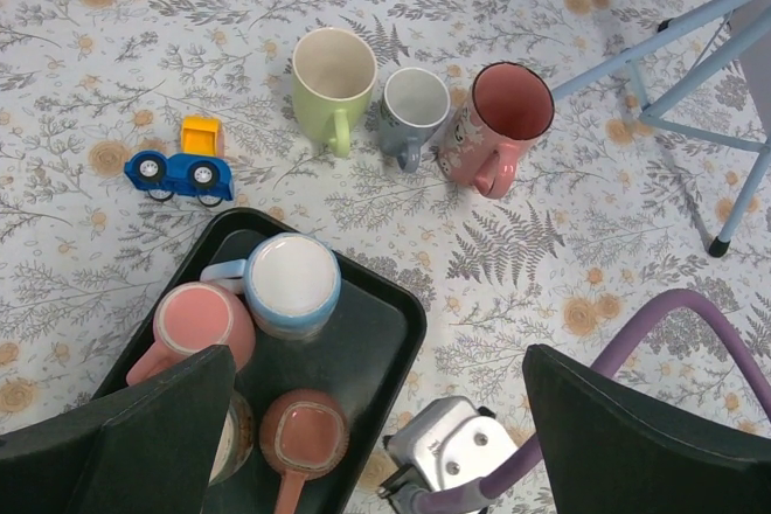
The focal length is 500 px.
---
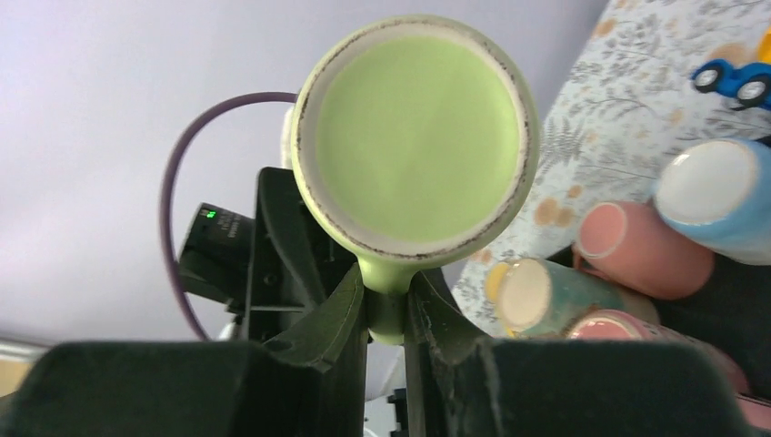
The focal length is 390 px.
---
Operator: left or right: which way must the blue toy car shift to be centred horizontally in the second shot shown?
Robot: Left.
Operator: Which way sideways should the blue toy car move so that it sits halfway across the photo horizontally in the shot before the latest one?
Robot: Right.
